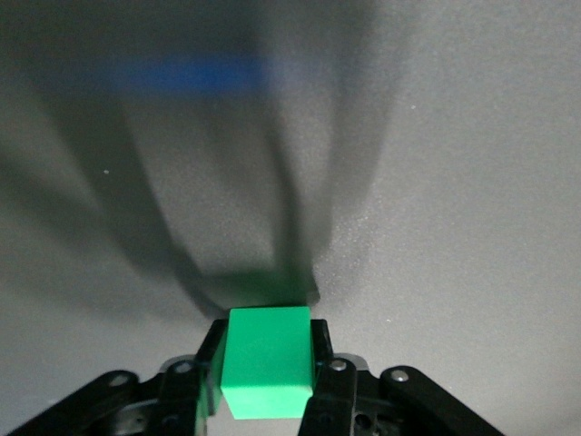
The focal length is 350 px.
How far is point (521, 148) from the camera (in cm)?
10.7
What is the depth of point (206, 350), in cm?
13.3
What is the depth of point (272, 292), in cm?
14.9
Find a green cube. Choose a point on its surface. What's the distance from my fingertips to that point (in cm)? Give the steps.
Where the fingertips would meet: pixel (271, 355), depth ≈ 16.4 cm
Green cube: pixel (267, 372), depth ≈ 13.1 cm
Ahead = object depth - fingertip depth = 13.1 - 16.4 = -3.3 cm
Right of the fingertips ≈ 0.1 cm
Down from the fingertips ≈ -0.6 cm
Straight-line distance = √(ahead² + right² + down²) = √((-3.3)² + 0.1² + (-0.6)²) = 3.4 cm
